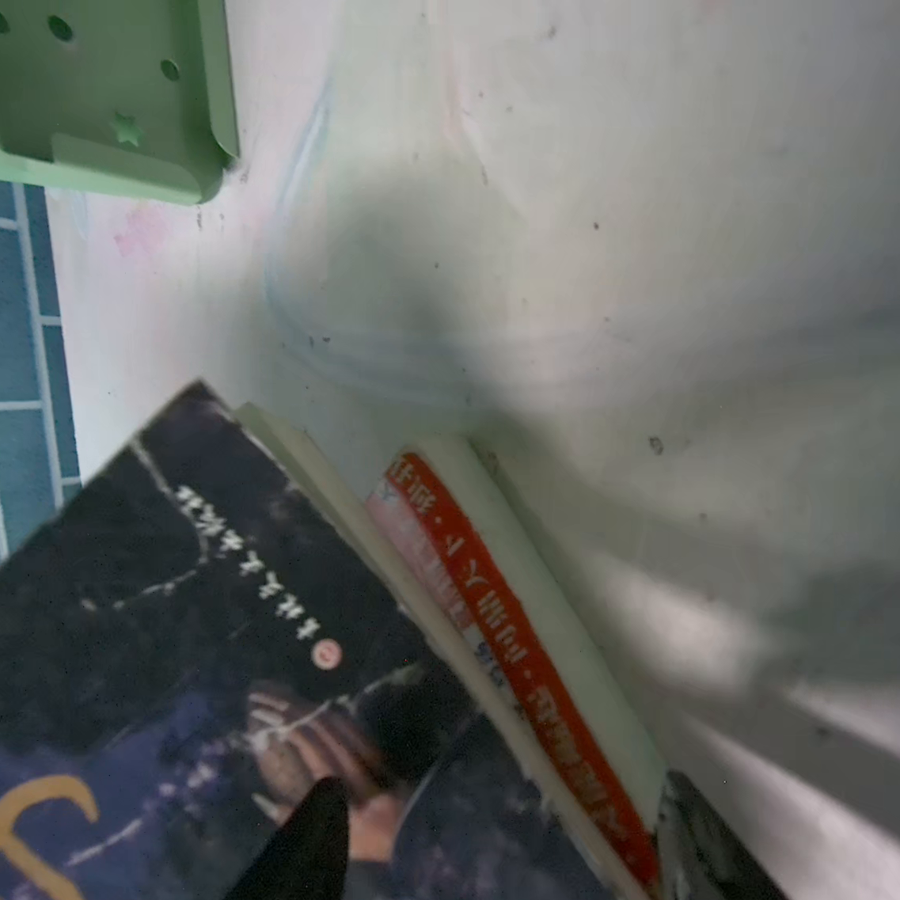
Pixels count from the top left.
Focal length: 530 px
How far sideways, vertically and forward or back is the black book from the tool tip? Measure in millimetres. No need to be exact. Answer in JSON. Positive means right and up and forward.
Answer:
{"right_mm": -79, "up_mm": 1, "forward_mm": 0}
